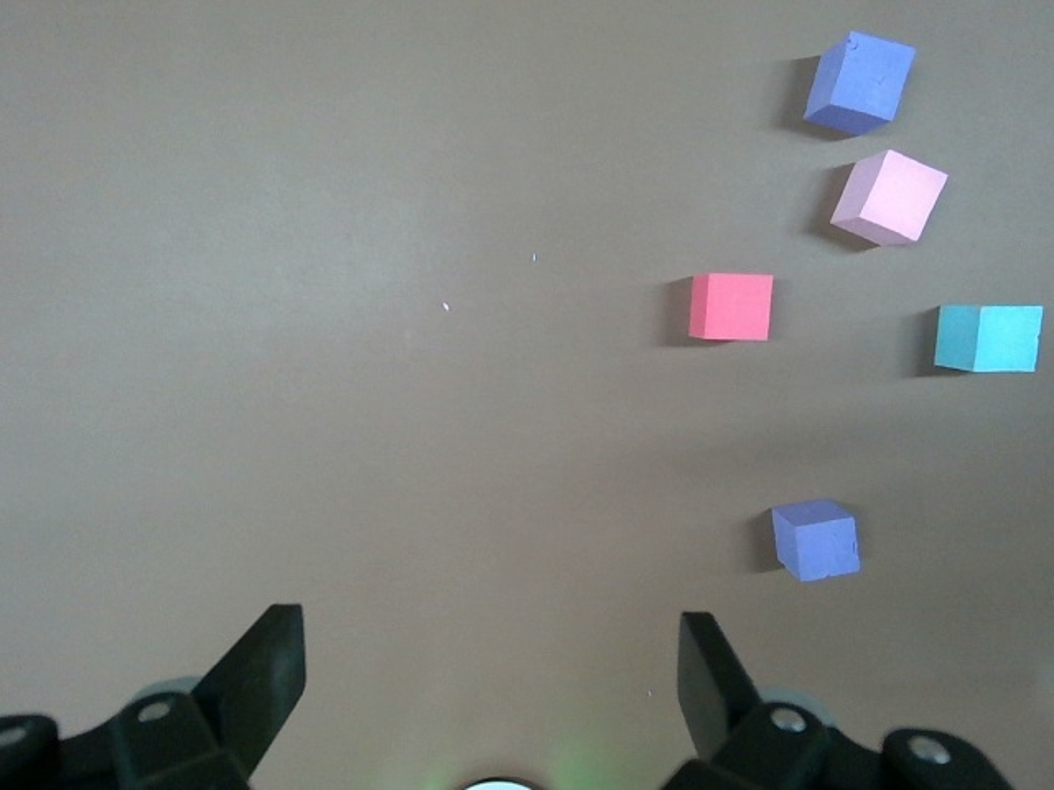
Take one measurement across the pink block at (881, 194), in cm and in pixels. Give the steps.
True span ≈ 7.6 cm
Edge pixels: (849, 181), (927, 215)
Span in the image = √((927 - 849)² + (215 - 181)²) = 85 px
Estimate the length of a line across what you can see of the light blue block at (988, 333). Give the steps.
True span ≈ 6.0 cm
Edge pixels: (988, 371), (989, 307)
Span in the image = √((989 - 988)² + (371 - 307)²) = 64 px
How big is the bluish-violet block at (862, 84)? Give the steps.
True span ≈ 7.7 cm
Edge pixels: (817, 70), (900, 96)
Span in the image = √((900 - 817)² + (96 - 70)²) = 87 px
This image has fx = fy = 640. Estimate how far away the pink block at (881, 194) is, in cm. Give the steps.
Distance = focal length · true span / span in the image = 640 · 7.6 / 85 = 57.2 cm
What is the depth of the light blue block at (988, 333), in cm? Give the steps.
Distance = focal length · true span / span in the image = 640 · 6.0 / 64 = 60.0 cm
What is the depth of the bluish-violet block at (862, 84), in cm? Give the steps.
Distance = focal length · true span / span in the image = 640 · 7.7 / 87 = 56.6 cm
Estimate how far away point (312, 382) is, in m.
0.65
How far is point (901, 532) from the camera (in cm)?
68.4
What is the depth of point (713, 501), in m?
0.68
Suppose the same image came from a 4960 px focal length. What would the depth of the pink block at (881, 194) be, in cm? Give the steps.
Distance = focal length · true span / span in the image = 4960 · 7.6 / 85 = 443.5 cm
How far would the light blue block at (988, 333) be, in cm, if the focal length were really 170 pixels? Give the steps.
Distance = focal length · true span / span in the image = 170 · 6.0 / 64 = 15.9 cm
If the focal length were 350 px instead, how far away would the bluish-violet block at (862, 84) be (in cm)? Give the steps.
Distance = focal length · true span / span in the image = 350 · 7.7 / 87 = 31.0 cm
